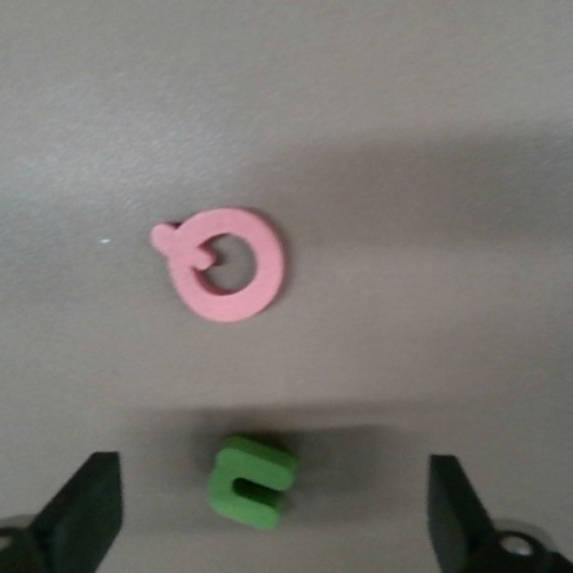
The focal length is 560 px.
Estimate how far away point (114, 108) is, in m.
0.160
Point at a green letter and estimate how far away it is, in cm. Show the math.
Position in the image: (248, 479)
Edges: (234, 520), (264, 442)
Apparent span = sqrt((264 - 234)^2 + (520 - 442)^2) = 84 px
Actual span: about 2.6 cm
Distance from the camera = focal length * actual span / apparent span = 560 * 2.6 / 84 = 17.3 cm
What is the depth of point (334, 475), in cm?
17.6
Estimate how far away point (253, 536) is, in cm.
18.2
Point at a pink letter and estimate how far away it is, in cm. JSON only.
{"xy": [221, 264], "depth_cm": 16.6}
